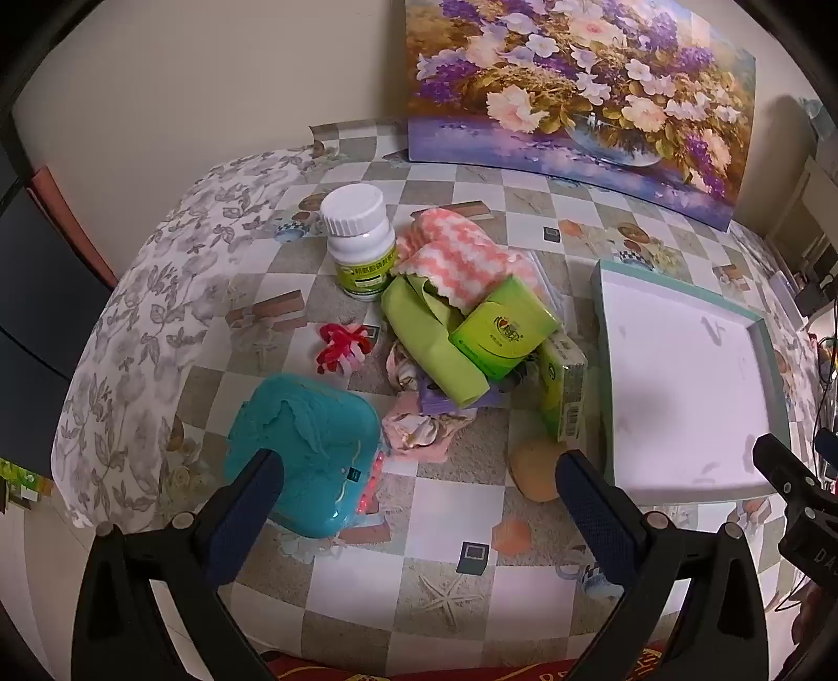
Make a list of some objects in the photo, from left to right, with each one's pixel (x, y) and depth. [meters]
brown oval object: [176, 439]; 0.247 m
brown oval object: [313, 202]; 0.394 m
teal plastic container: [327, 439]; 0.157 m
white pill bottle: [361, 240]; 0.235 m
green cloth: [421, 320]; 0.235 m
purple package: [433, 401]; 0.223 m
pink checkered cloth: [464, 265]; 0.223 m
green tissue pack: [511, 322]; 0.203 m
brown oval object: [532, 463]; 0.217 m
green tissue pack: [563, 365]; 0.181 m
brown oval object: [569, 228]; 0.343 m
brown oval object: [631, 231]; 0.341 m

